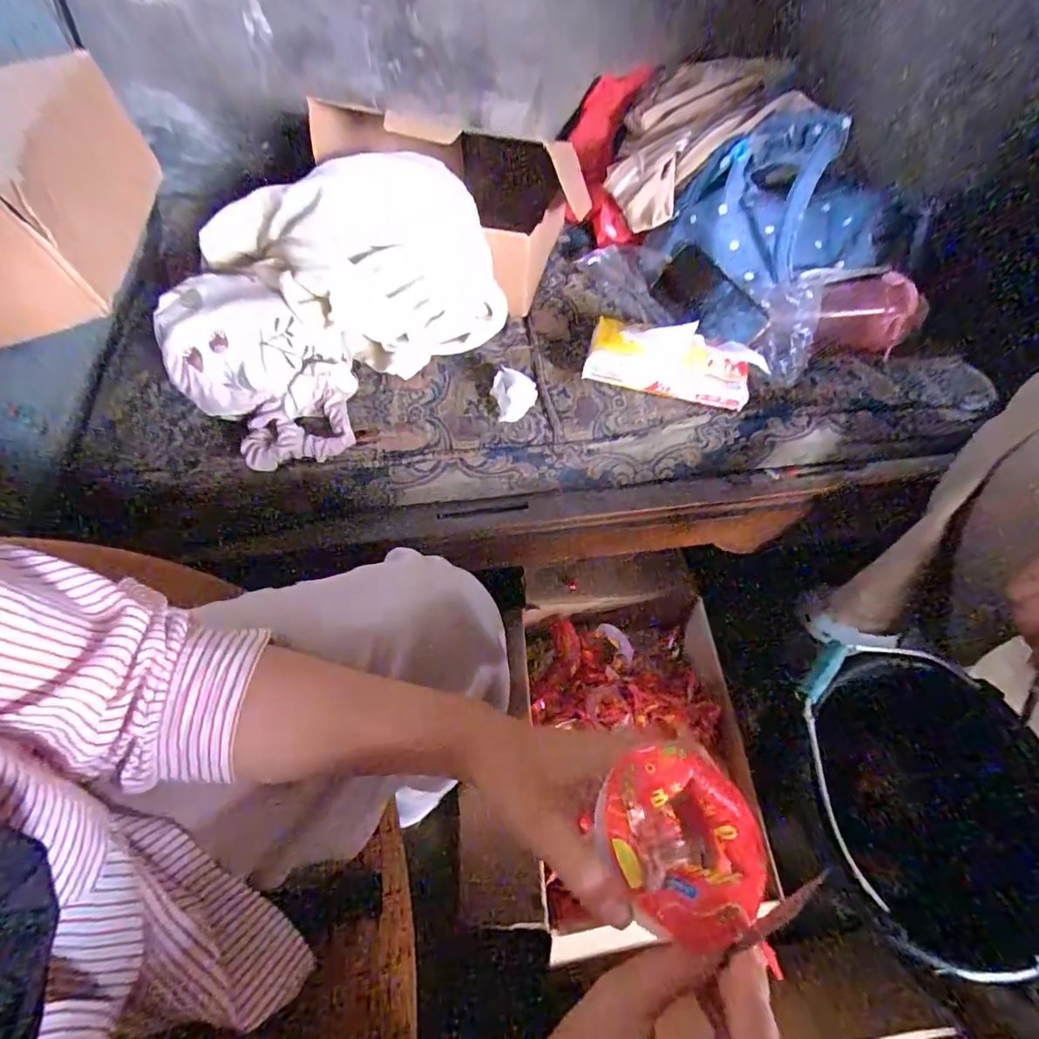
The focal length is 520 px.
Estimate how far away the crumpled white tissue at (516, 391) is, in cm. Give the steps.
Edges: (510, 368), (510, 423)
True span ≈ 6.0 cm
Span in pixels = 423 - 368 = 55 px
Distance = focal length * true span / span in pixels = 520 * 6.0 / 55 = 56.7 cm
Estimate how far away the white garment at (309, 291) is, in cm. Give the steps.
Edges: (180, 393), (461, 180)
True span ≈ 37.3 cm
Span in pixels = sqrt((461 - 180)^2 + (393 - 180)^2) = 353 px
Distance = focal length * true span / span in pixels = 520 * 37.3 / 353 = 54.9 cm
